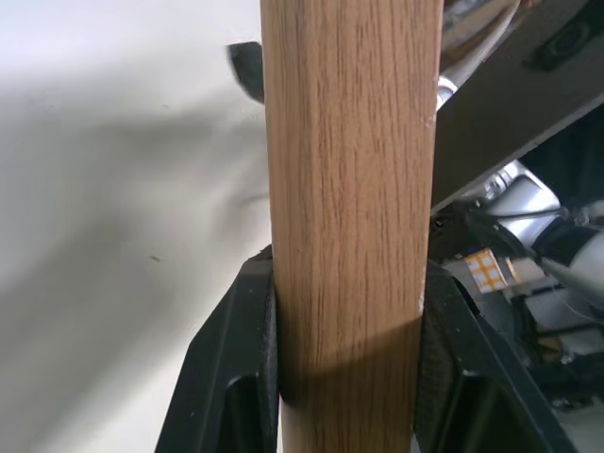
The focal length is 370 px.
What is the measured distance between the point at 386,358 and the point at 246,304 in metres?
0.029

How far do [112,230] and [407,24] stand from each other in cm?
21.1

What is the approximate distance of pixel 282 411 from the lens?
0.083m

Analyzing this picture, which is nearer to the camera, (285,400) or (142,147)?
(285,400)

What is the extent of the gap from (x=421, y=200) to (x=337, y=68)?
0.093 feet

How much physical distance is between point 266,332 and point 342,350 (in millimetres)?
16

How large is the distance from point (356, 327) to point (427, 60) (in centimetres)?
5.1

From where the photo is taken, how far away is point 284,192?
0.071 metres

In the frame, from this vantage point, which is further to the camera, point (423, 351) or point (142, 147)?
point (142, 147)

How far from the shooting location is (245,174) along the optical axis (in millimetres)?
332

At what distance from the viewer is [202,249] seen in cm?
26.9

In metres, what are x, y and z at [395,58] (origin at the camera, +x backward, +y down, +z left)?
(-0.065, -0.031, -0.017)

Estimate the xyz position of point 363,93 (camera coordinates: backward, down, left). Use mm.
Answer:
(-66, -24, -11)

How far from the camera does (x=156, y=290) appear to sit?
23.1 cm

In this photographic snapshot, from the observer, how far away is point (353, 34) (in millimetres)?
64

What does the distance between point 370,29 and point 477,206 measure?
0.831 feet

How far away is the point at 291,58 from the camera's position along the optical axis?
0.219ft

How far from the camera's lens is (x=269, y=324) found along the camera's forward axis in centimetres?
7.1

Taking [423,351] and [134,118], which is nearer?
[423,351]

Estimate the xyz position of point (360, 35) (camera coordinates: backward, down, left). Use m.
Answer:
(-0.064, -0.034, -0.010)

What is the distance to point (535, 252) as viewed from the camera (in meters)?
0.296
